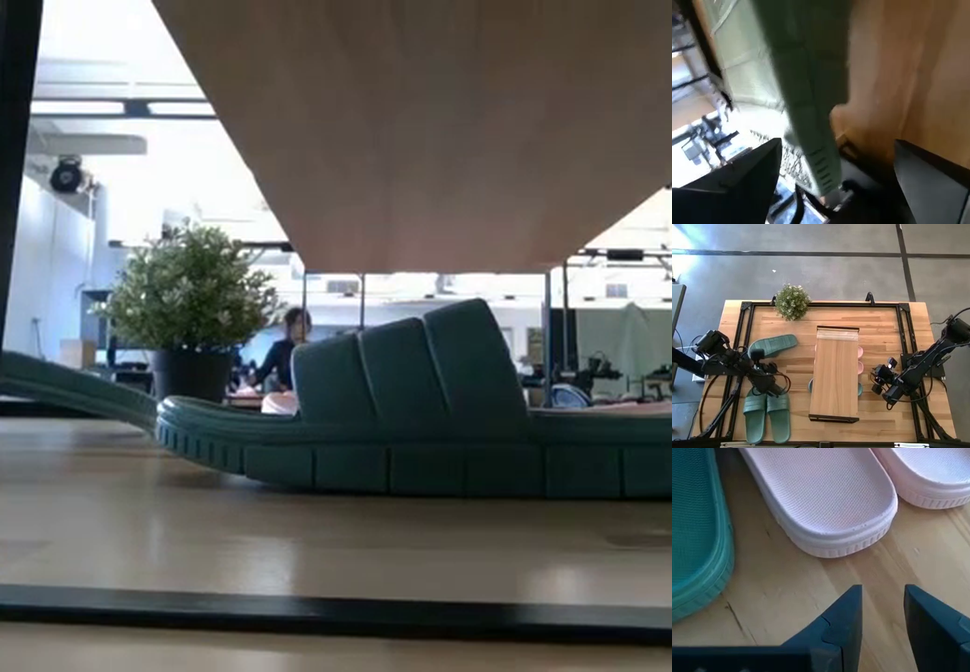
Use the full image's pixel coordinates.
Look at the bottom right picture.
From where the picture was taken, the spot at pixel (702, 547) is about 13.8 centimetres away.
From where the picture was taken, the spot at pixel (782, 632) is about 14.5 centimetres away.
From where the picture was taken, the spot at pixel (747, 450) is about 16.5 centimetres away.
